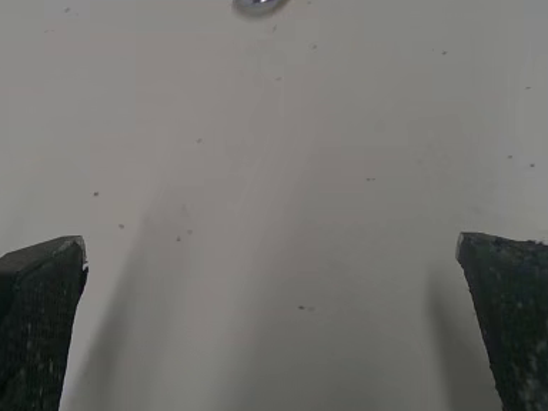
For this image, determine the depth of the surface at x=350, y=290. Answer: 0.128 metres, roughly.
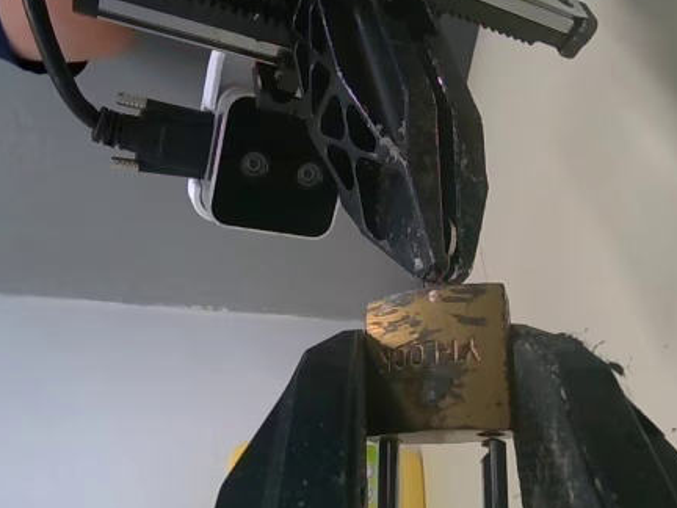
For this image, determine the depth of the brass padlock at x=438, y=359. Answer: 0.095 metres, roughly.
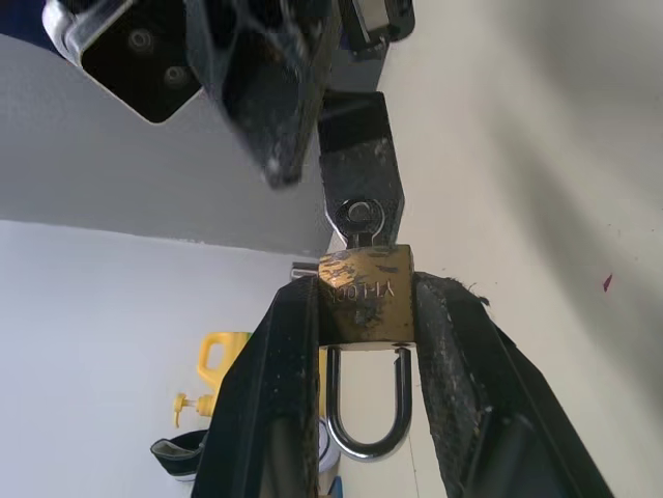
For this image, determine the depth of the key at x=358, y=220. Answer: 0.118 metres, roughly.
